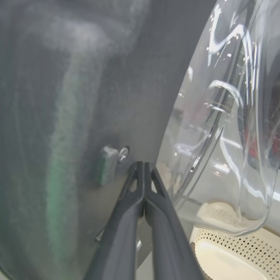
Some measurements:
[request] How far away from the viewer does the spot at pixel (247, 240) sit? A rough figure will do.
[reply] 52 centimetres
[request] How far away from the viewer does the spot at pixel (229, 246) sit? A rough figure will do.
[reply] 55 centimetres
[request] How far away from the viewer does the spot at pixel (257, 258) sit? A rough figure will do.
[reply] 52 centimetres
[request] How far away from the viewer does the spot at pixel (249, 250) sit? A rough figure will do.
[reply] 52 centimetres
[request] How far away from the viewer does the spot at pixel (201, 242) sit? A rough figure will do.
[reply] 57 centimetres
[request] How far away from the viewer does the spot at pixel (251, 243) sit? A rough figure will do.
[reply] 52 centimetres
